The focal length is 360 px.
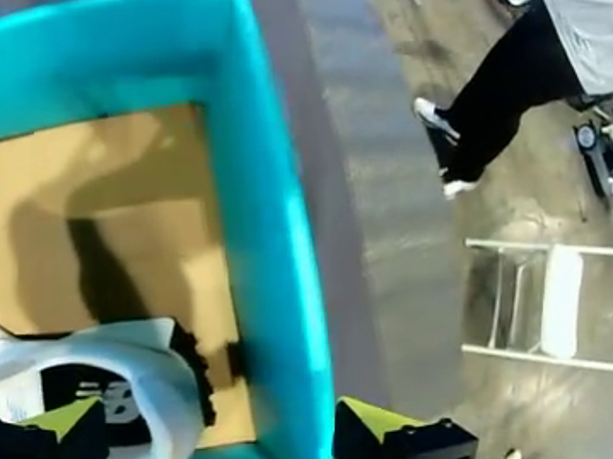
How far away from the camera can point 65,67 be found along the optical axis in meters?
0.17

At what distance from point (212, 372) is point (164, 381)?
10.5 cm

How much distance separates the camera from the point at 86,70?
0.18m

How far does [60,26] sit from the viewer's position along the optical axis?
0.14 m

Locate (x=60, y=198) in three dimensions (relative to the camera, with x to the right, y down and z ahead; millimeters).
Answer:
(-185, -28, 230)

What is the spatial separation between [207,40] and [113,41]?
58mm

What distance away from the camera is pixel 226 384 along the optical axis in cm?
25.5

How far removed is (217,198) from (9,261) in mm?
175

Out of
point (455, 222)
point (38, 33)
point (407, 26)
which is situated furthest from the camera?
point (407, 26)

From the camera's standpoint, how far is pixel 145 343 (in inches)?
8.24

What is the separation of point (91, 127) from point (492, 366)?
1.76 m

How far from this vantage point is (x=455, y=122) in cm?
137.3

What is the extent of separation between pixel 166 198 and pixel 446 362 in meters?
0.32

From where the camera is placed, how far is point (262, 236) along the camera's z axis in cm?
18.8

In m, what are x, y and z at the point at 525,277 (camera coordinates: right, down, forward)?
(1.132, 0.201, 1.590)

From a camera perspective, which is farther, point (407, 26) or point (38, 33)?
point (407, 26)

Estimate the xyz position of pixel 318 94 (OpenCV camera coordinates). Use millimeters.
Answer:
(16, -129, 333)

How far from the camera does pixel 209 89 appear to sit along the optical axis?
25.5cm

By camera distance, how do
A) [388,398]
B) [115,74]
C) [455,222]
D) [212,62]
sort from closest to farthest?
[115,74], [212,62], [388,398], [455,222]

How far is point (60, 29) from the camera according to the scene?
0.14 metres

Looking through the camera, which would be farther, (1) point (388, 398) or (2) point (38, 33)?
(1) point (388, 398)

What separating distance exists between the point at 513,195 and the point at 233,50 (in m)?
1.86

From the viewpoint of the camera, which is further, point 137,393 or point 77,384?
point 77,384
